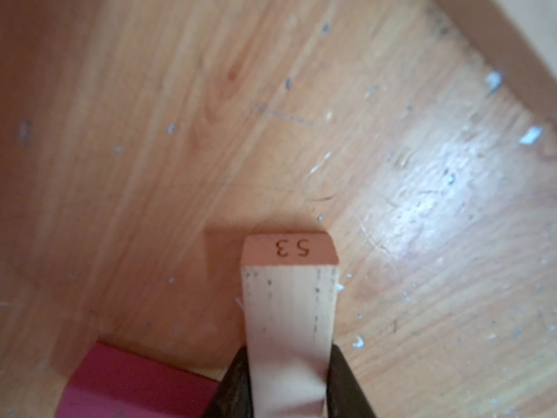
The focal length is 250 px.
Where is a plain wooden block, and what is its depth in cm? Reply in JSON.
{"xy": [290, 273], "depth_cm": 6.4}
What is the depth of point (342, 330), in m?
0.09
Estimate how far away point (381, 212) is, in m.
0.07
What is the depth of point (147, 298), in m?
0.08
